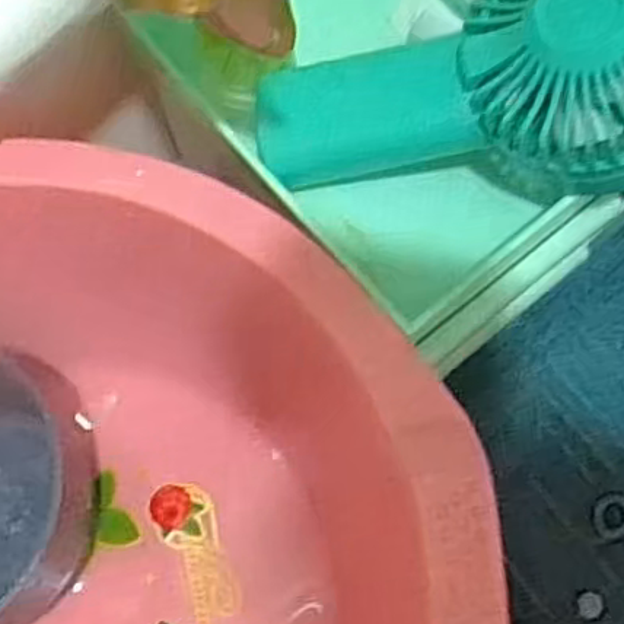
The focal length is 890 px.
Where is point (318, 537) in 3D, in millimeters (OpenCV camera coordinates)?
(3, 86, 347)

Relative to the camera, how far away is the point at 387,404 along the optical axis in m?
0.259

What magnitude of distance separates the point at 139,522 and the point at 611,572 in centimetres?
18.8

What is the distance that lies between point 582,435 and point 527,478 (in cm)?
3.0

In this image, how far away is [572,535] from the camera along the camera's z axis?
358 millimetres

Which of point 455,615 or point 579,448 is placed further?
point 579,448

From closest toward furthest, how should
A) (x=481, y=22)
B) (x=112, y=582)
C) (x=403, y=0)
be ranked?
(x=481, y=22) < (x=403, y=0) < (x=112, y=582)

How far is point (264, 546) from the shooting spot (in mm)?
357

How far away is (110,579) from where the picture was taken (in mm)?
362

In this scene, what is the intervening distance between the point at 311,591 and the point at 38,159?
0.186 metres

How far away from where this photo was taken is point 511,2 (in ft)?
0.872

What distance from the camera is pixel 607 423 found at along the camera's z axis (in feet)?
1.223

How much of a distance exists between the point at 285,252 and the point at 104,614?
173 millimetres

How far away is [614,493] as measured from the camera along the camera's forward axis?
0.361 metres

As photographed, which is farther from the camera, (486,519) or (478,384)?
(478,384)

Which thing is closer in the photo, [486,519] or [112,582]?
[486,519]

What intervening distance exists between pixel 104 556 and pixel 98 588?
12mm

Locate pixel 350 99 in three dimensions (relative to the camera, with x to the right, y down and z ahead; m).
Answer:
(0.013, -0.069, 0.287)

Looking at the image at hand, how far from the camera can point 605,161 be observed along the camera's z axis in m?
0.254

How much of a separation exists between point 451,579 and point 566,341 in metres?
0.176

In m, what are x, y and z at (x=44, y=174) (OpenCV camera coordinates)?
(-0.088, -0.045, 0.296)

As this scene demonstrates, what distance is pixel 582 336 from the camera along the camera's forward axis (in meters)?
0.383

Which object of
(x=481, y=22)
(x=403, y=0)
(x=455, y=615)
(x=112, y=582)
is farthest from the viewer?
(x=112, y=582)
